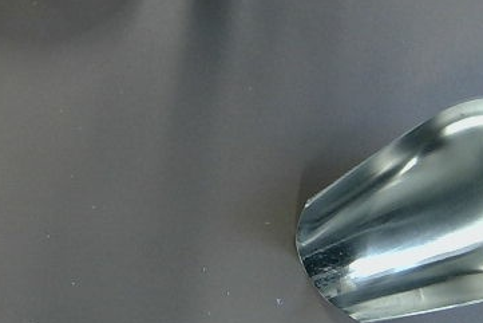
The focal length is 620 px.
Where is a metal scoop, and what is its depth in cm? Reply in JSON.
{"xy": [464, 212], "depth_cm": 32.9}
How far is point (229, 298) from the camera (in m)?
0.349
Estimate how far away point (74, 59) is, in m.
0.373
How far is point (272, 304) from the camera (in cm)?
34.7
